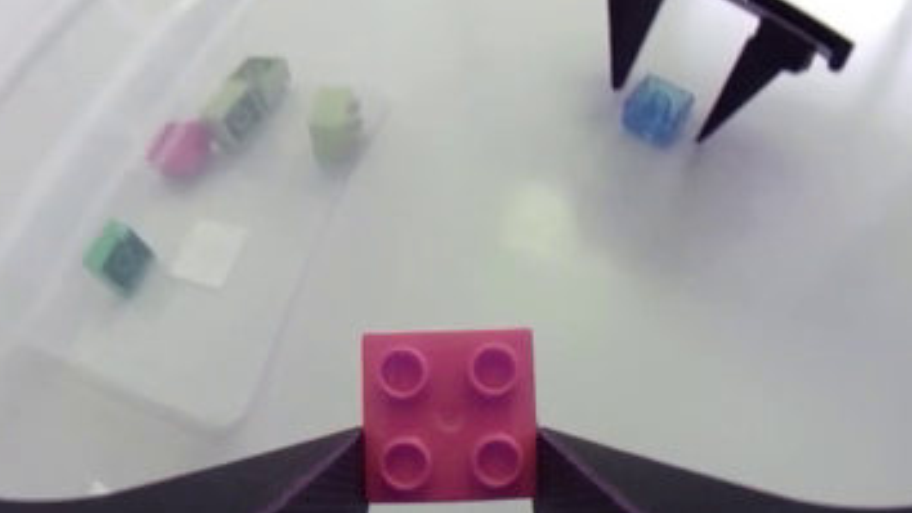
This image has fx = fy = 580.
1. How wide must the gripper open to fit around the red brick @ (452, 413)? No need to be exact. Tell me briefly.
Roughly 3 cm.
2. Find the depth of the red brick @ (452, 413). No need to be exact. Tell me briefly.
Approximately 11 cm.
